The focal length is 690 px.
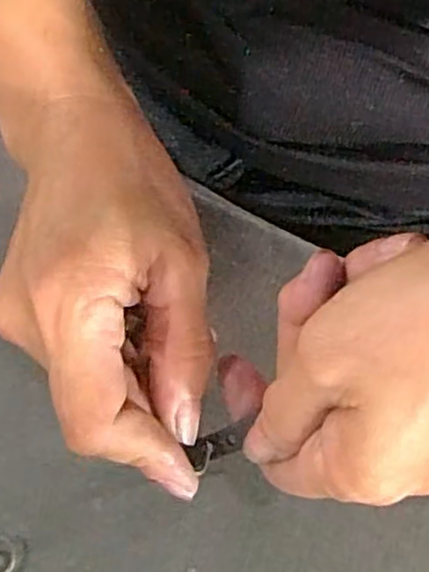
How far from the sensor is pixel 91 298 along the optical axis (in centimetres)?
19.3

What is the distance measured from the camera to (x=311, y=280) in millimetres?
188

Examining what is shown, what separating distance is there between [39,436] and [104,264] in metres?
0.09

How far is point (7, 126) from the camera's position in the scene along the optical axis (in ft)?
0.80

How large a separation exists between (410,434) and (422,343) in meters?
0.02

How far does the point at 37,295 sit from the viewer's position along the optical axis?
191 mm

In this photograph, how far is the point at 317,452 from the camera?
0.585 ft

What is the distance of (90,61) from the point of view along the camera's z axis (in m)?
0.23

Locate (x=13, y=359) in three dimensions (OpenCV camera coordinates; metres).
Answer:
(-0.073, 0.027, 0.258)

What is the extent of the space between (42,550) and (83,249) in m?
0.11

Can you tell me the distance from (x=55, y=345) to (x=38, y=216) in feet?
0.14

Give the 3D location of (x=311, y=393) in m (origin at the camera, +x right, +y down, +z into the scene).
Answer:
(0.024, 0.027, 0.171)

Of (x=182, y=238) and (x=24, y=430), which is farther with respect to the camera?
(x=24, y=430)

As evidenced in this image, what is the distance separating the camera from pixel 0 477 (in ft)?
0.80

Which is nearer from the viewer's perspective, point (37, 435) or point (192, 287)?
point (192, 287)

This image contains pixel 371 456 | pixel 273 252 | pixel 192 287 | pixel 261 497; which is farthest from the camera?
pixel 273 252

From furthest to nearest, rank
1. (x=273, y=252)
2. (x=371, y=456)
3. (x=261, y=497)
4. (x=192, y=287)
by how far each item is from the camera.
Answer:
1. (x=273, y=252)
2. (x=261, y=497)
3. (x=192, y=287)
4. (x=371, y=456)

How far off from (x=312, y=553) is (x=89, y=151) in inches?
5.93

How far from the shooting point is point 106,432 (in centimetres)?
19.3

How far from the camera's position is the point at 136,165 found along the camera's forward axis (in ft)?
0.70

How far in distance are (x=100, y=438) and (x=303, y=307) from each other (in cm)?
6.7

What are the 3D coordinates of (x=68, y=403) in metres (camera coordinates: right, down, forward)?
(-0.040, 0.032, 0.192)

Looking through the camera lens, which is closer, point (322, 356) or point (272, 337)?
point (322, 356)
